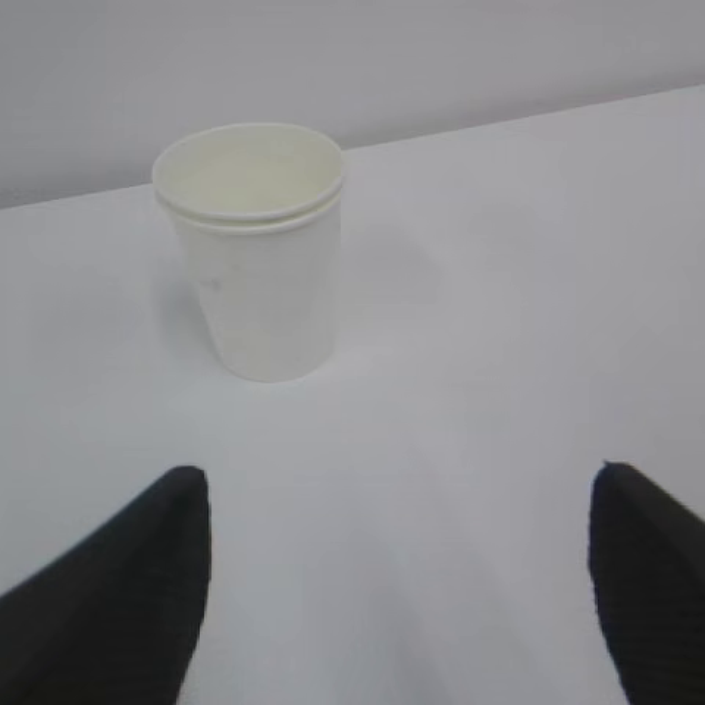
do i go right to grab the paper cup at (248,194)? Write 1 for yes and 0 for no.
0

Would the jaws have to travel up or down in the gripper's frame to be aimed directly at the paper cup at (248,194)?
up

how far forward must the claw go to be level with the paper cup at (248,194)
20 cm

